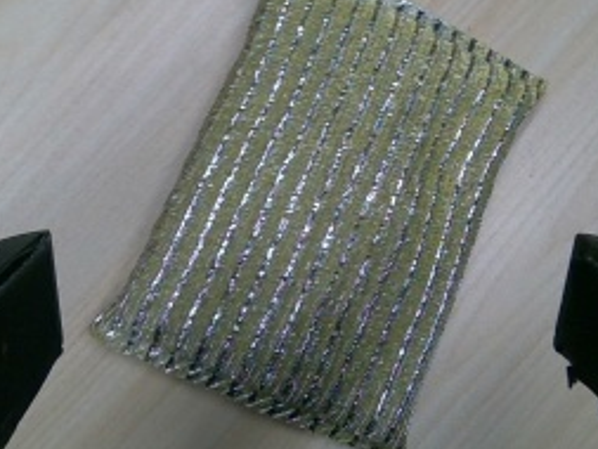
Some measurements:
I'd like the distance from the camera to pixel (554, 254).
[1] 31 cm
[2] 58 cm
[3] 17 cm
3
Give me the range from the camera to the sponge at (327, 197).
[1] 33 cm
[2] 15 cm
2
Give the 3D distance separating the sponge at (327, 197) and pixel (180, 220).
[1] 4 cm
[2] 3 cm
1
Tell me the distance from the camera to pixel (549, 228).
[1] 56 cm
[2] 9 cm
[3] 31 cm
[4] 17 cm
4
What is the depth value of pixel (481, 187)?
[1] 16 cm
[2] 8 cm
1
What distance separates pixel (445, 256) from the camera?
[1] 8 cm
[2] 34 cm
[3] 16 cm
3
